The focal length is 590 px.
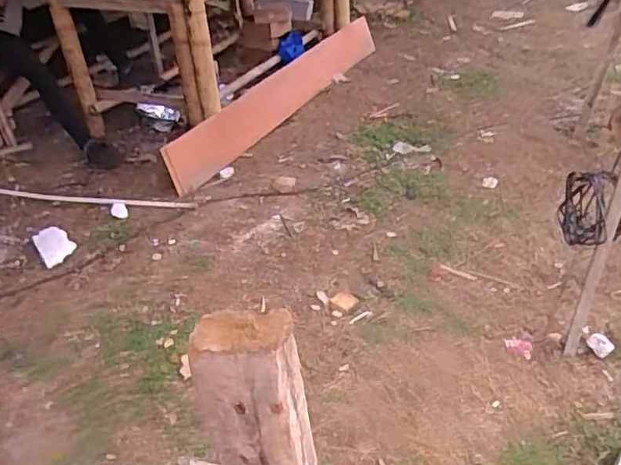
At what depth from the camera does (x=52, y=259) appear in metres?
2.338

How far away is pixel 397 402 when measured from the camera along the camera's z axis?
176.9 centimetres

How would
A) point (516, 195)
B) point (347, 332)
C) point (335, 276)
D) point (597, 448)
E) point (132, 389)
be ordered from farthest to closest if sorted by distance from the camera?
1. point (516, 195)
2. point (335, 276)
3. point (347, 332)
4. point (132, 389)
5. point (597, 448)

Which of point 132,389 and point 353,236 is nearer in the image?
point 132,389

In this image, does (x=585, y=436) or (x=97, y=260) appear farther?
(x=97, y=260)

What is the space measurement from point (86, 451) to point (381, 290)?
1168 millimetres

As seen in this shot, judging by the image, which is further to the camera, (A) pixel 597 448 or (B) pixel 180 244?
(B) pixel 180 244

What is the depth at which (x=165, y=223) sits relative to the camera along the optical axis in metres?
2.571

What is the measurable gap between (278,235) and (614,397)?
136.4cm

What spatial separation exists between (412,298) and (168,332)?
89.5 centimetres

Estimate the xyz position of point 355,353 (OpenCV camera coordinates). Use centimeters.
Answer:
(15.0, 40.7, 194.9)

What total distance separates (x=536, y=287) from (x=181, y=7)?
1.914m

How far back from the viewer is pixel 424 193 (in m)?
2.771

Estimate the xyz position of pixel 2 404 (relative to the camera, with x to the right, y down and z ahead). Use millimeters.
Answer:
(-967, 541, 1769)

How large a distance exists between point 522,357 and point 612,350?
11.20 inches

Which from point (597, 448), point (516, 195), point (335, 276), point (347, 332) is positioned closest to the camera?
point (597, 448)

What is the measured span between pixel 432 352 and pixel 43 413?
1255 mm

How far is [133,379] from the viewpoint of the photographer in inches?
73.04

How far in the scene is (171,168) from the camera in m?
2.833

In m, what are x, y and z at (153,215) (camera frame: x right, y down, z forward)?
(-0.708, -0.076, 2.621)

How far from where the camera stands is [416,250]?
240.1 cm

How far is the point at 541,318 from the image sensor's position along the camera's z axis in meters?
2.078

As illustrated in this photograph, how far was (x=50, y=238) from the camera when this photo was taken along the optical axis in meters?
2.408
